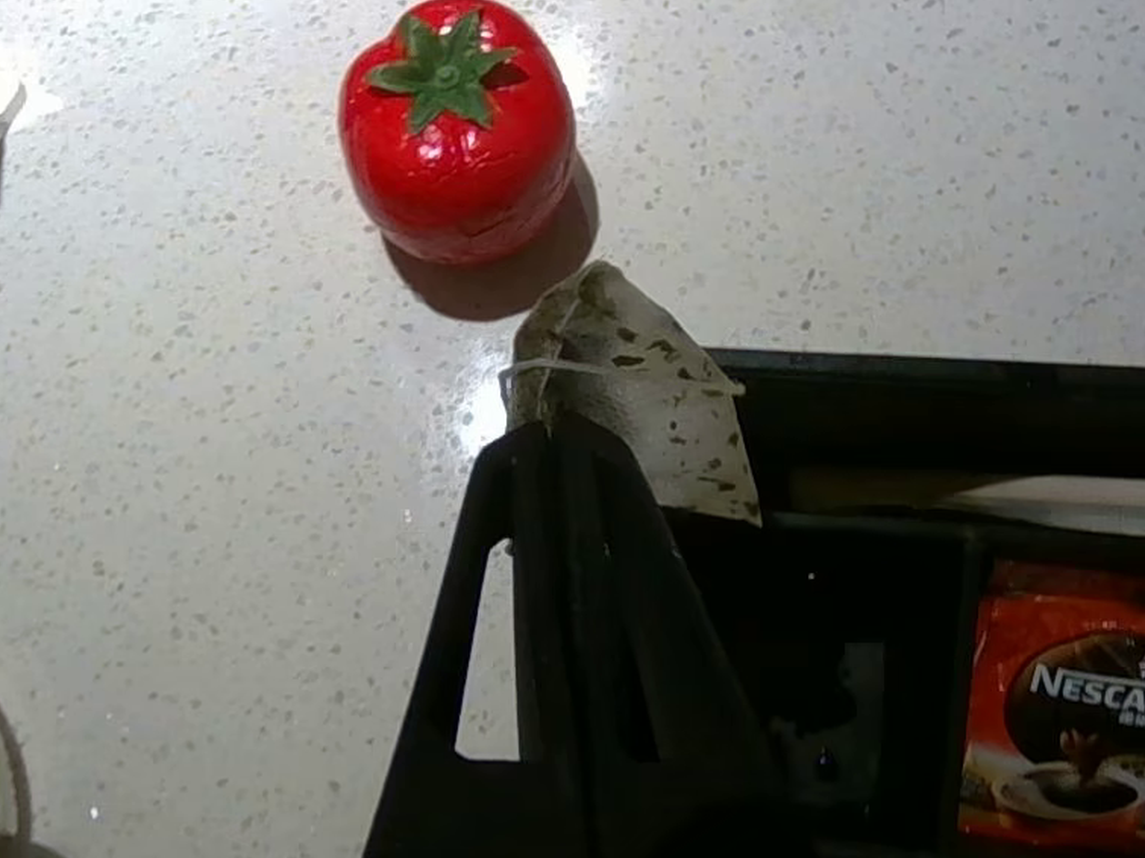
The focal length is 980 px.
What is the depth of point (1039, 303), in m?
0.313
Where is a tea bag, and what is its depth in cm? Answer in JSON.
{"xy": [613, 366], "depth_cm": 14.2}
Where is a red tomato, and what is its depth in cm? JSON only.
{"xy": [458, 123], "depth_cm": 27.7}
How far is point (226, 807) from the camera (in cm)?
32.3
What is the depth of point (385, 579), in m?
0.322
